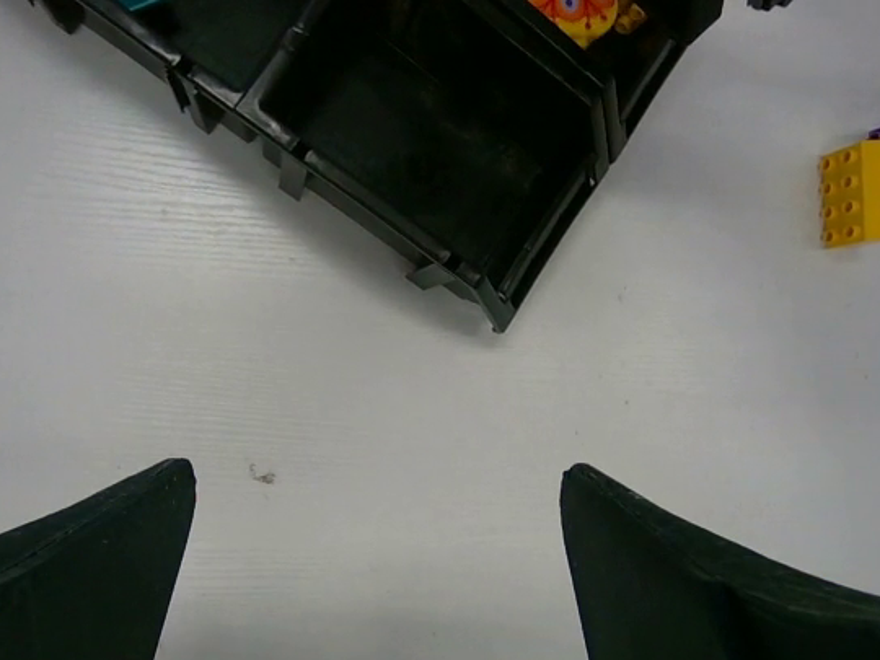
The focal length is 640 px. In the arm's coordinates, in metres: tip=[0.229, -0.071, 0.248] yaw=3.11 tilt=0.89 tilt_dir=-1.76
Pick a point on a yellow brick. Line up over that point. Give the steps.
Yellow brick: pixel (853, 188)
Spot straight below the gripper: (312, 423)
Offset right in the picture ≈ 0.342 m
Offset up in the picture ≈ 0.153 m
Picture right, in the arm's axes = (cos(yaw), sin(yaw)) = (cos(3.11), sin(3.11)) = (-1.000, 0.032)
Picture up, in the arm's axes = (-sin(yaw), cos(yaw)) = (-0.032, -1.000)
Move = offset right * picture right + offset up * picture up = 0.342 * (-1.000, 0.032) + 0.153 * (-0.032, -1.000) = (-0.347, -0.142) m
New position = tip + move = (0.229, -0.071) + (-0.347, -0.142) = (-0.118, -0.213) m
Length of the move = sqrt((-0.347)^2 + (-0.142)^2) = 0.375 m
Lined up already (within 0.02 m)? 0.375 >= 0.02, so no
